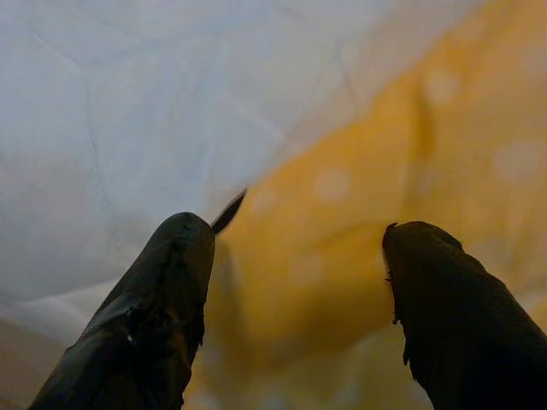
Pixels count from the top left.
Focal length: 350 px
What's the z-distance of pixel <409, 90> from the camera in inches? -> approximately 4.3 inches
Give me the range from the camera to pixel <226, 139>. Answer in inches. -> approximately 5.3 inches
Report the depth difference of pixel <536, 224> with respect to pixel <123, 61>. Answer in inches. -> approximately -2.0 inches
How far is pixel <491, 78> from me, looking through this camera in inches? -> approximately 4.0 inches
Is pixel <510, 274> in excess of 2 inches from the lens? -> yes
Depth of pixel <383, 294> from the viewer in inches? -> approximately 4.1 inches
